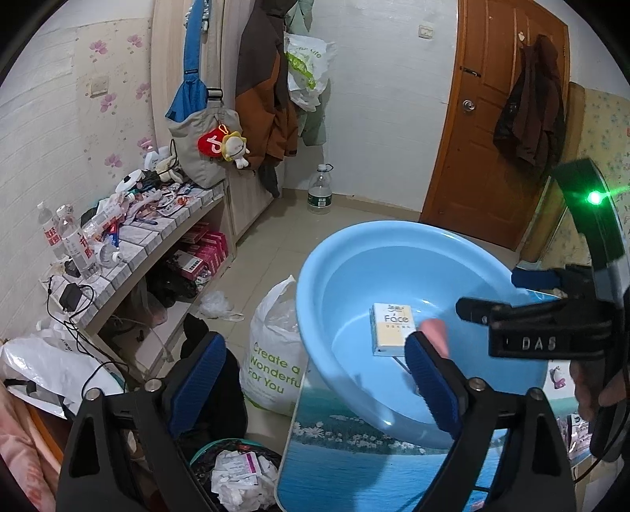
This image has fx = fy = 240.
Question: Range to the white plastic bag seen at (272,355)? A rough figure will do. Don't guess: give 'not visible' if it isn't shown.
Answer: around 23 inches

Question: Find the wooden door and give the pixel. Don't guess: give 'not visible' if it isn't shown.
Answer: (492,118)

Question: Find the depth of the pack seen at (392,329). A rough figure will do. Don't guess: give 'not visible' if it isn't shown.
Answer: around 10 inches

